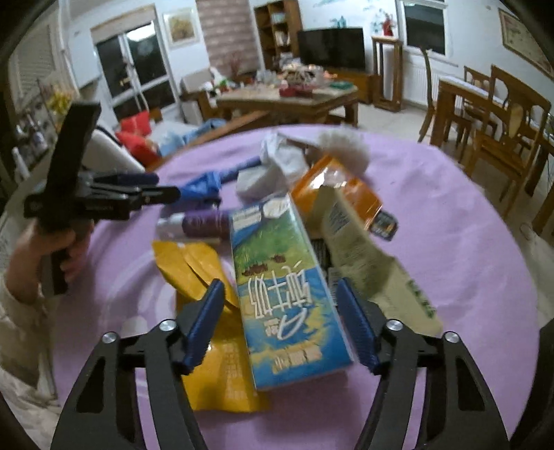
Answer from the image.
The distance separating the yellow bag at pixel [222, 363] and the orange pack at pixel [359, 197] is roughly 18.0 centimetres.
Between the orange pack and the yellow bag, the one closer to the camera is the yellow bag.
The purple tube at pixel [204, 223] and the round bench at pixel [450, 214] are 25.5 centimetres apart.
